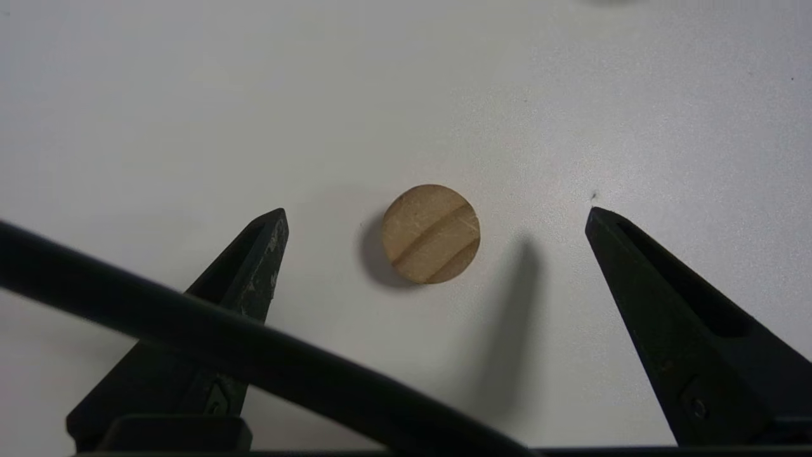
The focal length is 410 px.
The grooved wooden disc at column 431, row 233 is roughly 32 millimetres across.
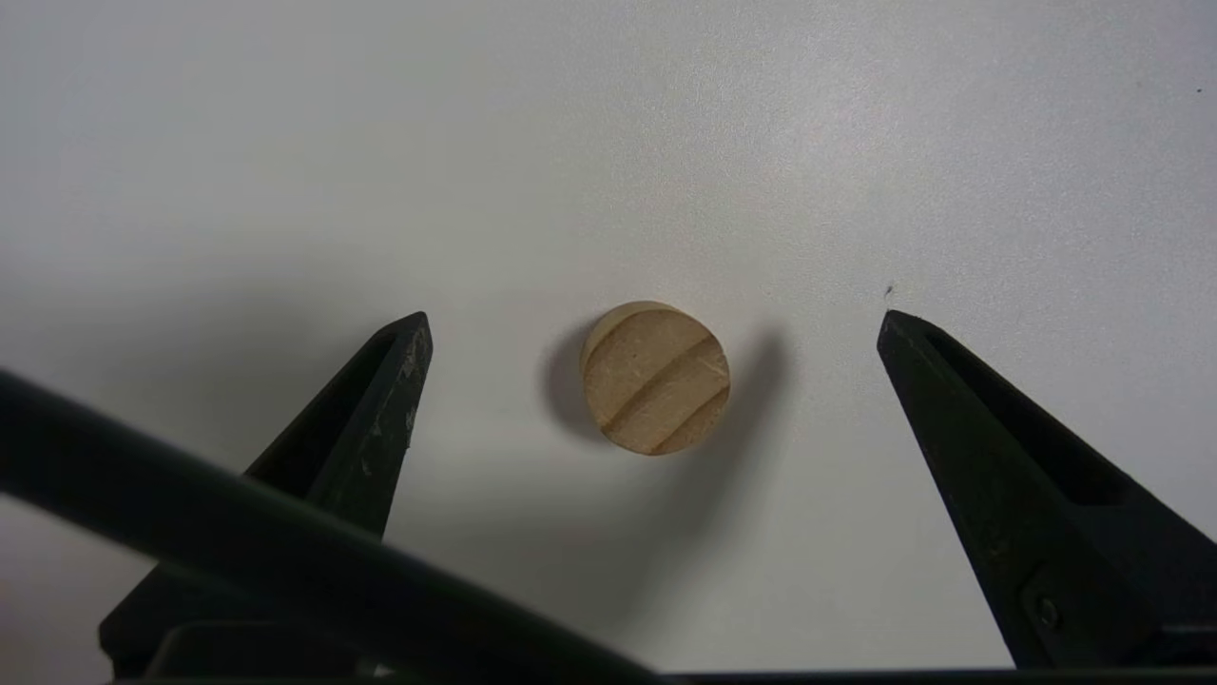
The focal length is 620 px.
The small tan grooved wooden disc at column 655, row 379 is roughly 31 millimetres across.
